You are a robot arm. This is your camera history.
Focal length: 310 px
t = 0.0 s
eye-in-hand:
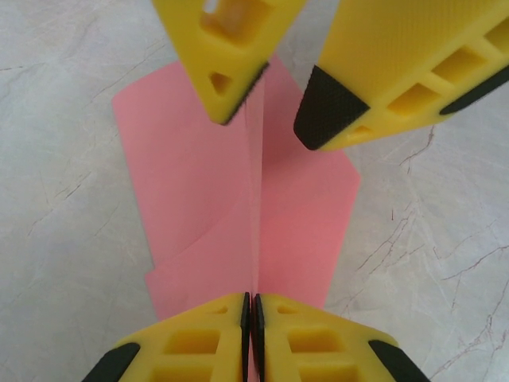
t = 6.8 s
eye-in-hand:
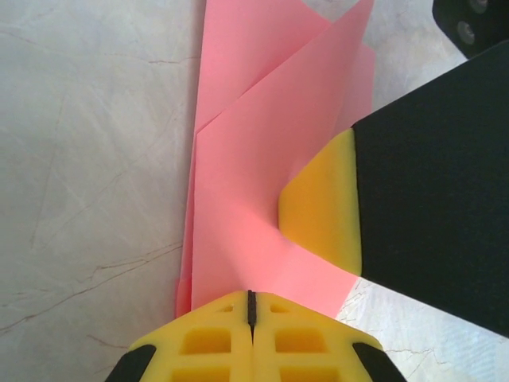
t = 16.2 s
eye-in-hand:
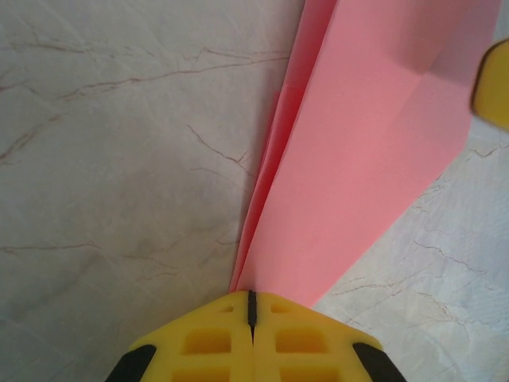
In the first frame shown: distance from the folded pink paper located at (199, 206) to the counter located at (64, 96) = 115 mm.
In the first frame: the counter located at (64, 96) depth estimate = 183 mm.
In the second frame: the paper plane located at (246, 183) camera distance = 106 mm.
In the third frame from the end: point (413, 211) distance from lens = 133 mm.
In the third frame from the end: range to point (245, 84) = 64 mm.
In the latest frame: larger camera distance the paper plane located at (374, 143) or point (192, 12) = The paper plane located at (374, 143).
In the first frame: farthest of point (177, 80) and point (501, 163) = Point (177, 80).
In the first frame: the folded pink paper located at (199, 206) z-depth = 142 mm.
